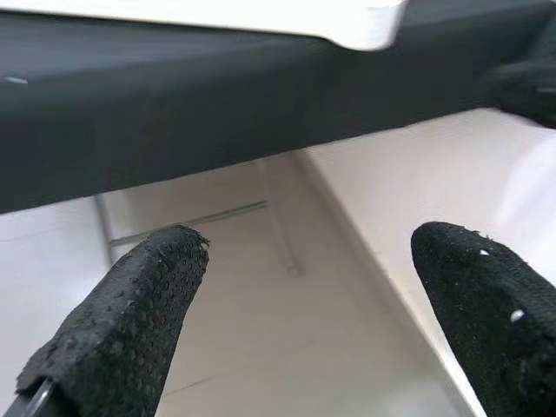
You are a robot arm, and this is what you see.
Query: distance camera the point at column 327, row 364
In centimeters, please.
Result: about 80.2 cm
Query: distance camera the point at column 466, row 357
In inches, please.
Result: about 3.0 in
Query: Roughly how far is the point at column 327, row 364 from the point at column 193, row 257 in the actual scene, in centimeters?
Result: about 79.8 cm
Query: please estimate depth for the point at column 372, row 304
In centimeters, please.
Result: about 84.7 cm
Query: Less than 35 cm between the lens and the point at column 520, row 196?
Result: no
